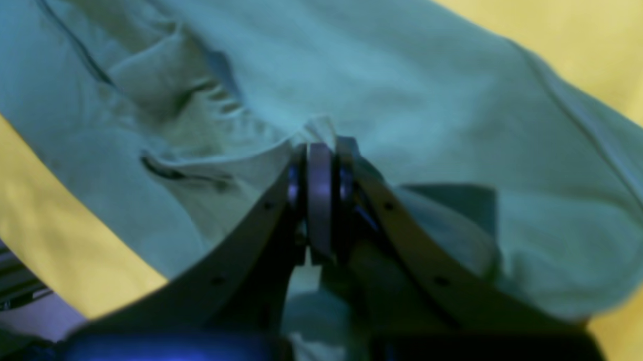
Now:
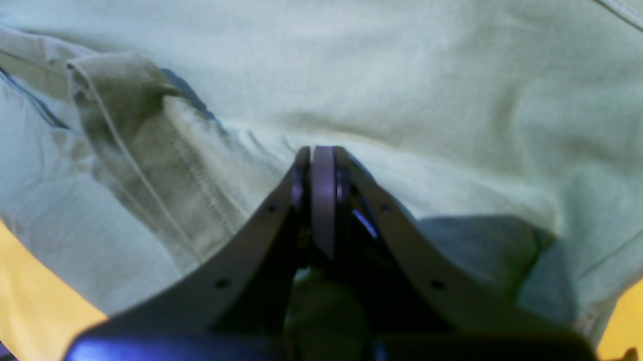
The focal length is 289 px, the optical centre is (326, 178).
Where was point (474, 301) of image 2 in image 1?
on the gripper
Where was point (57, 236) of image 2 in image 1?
[109, 183]
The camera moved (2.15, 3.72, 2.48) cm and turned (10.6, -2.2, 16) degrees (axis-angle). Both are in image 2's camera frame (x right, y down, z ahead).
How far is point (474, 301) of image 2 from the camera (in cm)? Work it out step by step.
In image 1: it moves with the camera, so can't triangulate
Depth by eye ~ 5.4 cm
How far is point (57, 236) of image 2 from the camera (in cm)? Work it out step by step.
In image 1: (109, 183)
Lens distortion: small
Corrected for the turn = (109, 183) rotated by (-10.6, 2.2, -16) degrees = (135, 295)
Disparity in x = 135 - 57 = 78 px
Pixels from centre = 135 - 326 = -191 px
Depth = (focal length * move right - pixels from centre * move ahead) / disparity = (289 * 2.15 - (-191) * 2.48) / 78 = (621.35 - (-473.68)) / 78 = 1095.03 / 78 = 14.0 cm
